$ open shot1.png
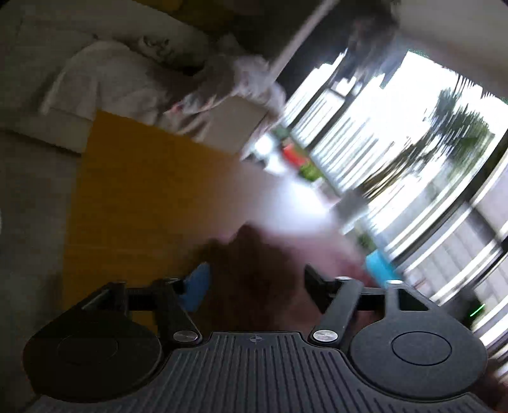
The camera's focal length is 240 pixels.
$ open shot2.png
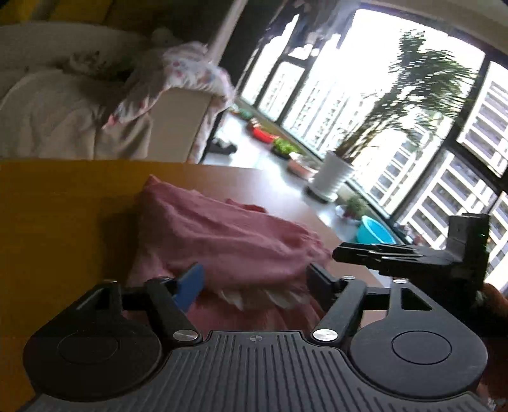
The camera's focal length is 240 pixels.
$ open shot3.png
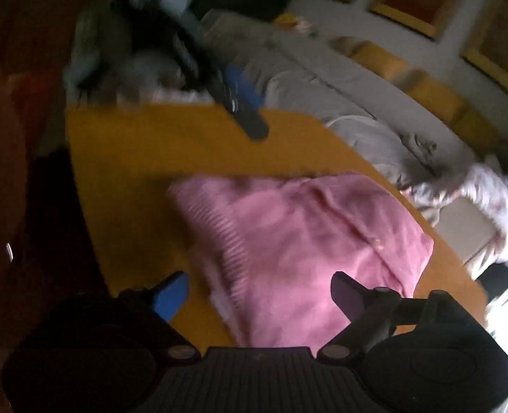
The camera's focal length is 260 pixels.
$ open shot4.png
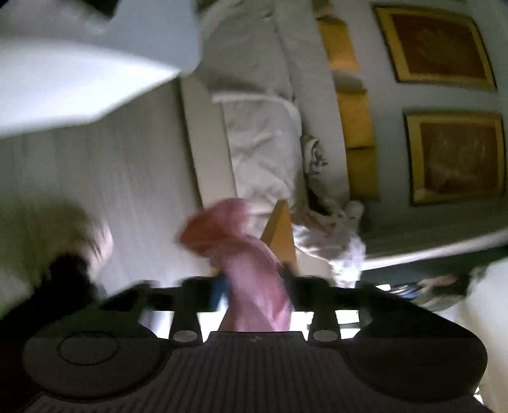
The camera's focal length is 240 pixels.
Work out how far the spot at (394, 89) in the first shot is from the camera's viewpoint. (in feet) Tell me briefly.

Estimated at 6.9 ft.

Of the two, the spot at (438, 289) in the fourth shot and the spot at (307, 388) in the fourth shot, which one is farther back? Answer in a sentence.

The spot at (438, 289) in the fourth shot, it's more distant.

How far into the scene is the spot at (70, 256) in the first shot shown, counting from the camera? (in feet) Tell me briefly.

Somewhere near 0.5 ft.

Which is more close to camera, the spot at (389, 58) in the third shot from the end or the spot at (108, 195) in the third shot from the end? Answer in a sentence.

The spot at (108, 195) in the third shot from the end is in front.

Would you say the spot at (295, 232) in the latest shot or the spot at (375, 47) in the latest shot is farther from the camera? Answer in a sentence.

The spot at (375, 47) in the latest shot is deeper.

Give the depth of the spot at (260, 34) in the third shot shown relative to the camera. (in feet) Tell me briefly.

About 6.9 ft from the camera.

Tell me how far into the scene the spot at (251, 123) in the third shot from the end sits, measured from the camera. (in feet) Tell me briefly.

10.3 ft.

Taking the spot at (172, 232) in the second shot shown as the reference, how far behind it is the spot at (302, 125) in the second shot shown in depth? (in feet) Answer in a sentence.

The spot at (302, 125) in the second shot shown is 8.8 ft farther back.

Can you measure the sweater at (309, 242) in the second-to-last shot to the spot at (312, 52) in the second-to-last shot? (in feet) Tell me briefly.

Estimated: 7.3 ft.

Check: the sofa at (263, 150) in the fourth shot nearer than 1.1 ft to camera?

No

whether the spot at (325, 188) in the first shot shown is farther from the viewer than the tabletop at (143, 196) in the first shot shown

Yes

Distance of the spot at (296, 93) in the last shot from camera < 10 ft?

Yes

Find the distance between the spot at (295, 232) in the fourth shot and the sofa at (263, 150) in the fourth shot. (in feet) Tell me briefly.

Straight line: 1.1 ft.

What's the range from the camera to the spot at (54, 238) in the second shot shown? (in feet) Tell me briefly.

Approximately 0.6 ft.

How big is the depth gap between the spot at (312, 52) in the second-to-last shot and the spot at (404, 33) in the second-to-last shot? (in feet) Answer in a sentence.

The spot at (312, 52) in the second-to-last shot is farther by 1.5 ft.

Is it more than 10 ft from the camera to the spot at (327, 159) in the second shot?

No

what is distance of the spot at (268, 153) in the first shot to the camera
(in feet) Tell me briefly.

8.7 ft.

